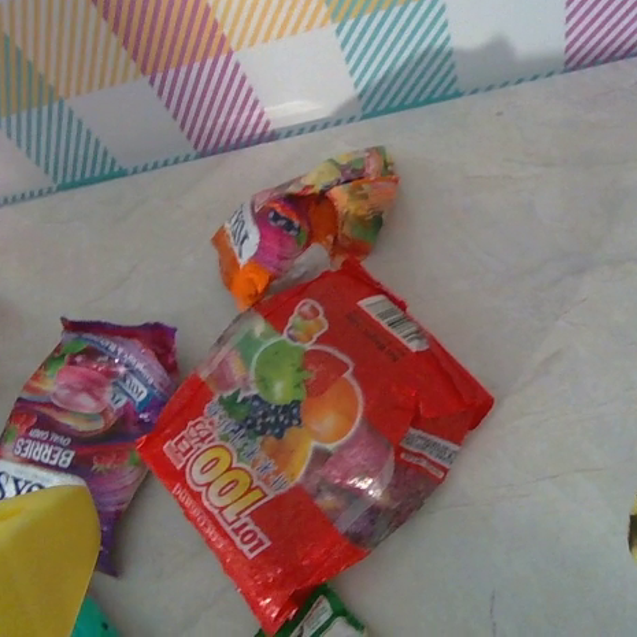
Suppose the arm on whichever side of the frame is closer handles the purple packet near [96, 396]. Is that the left-side arm? yes
If you kept only the pixel columns with index above width / 2, would the purple packet near [96, 396] still be visible? no
If the gripper ignored the item closer to the image's bottom edge, which of the green packet near [322, 603] or the purple packet near [96, 396] would it pick? the purple packet
